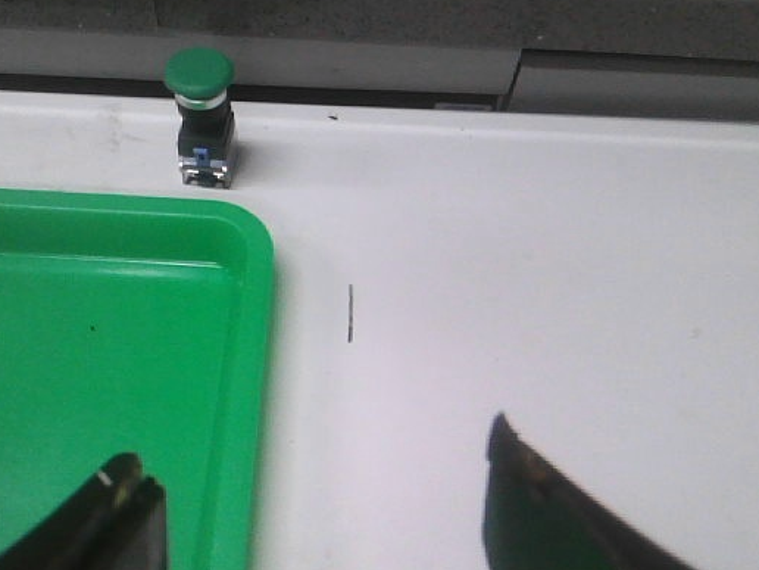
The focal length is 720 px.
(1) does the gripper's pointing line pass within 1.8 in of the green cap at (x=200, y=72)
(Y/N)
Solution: N.
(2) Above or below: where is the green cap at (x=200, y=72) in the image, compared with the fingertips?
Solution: In the image, the green cap at (x=200, y=72) is above the fingertips.
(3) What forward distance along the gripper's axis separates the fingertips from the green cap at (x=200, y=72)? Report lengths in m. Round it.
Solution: That'd be 0.31 m.
